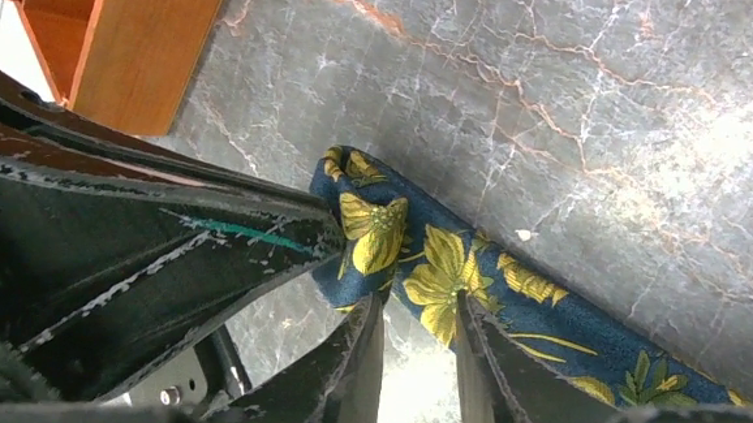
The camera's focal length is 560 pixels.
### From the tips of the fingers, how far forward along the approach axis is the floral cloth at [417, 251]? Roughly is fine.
The floral cloth at [417, 251] is 0.03m ahead.

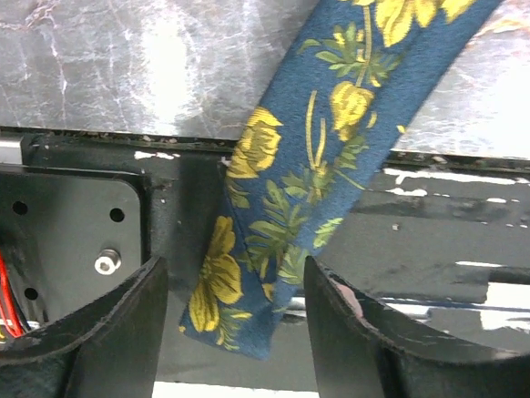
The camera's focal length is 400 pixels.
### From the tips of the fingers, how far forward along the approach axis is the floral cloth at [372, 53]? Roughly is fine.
The floral cloth at [372, 53] is 0.05m ahead.

